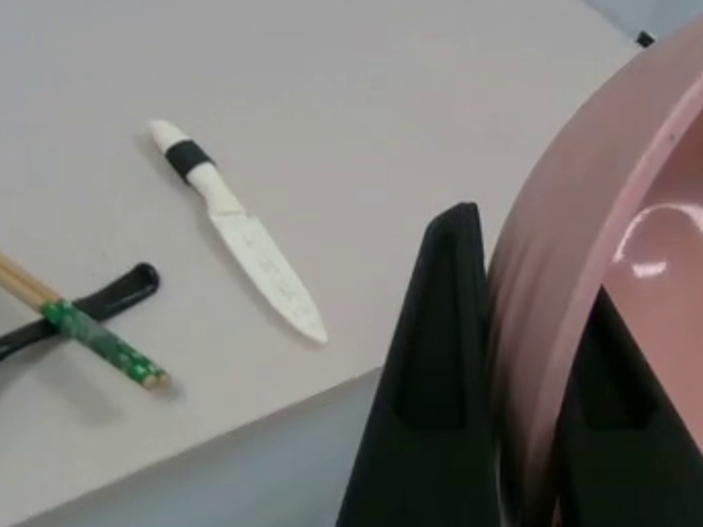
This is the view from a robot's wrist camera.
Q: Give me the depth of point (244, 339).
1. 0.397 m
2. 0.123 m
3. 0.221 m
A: 1
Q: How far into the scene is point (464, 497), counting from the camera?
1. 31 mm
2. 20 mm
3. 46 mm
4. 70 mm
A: 4
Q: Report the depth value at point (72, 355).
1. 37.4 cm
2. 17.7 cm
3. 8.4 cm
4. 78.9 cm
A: 1
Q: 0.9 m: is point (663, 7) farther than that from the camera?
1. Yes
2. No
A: 1
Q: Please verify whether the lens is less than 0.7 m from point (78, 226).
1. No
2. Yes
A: 2
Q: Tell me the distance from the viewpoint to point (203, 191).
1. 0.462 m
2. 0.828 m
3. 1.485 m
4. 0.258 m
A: 1
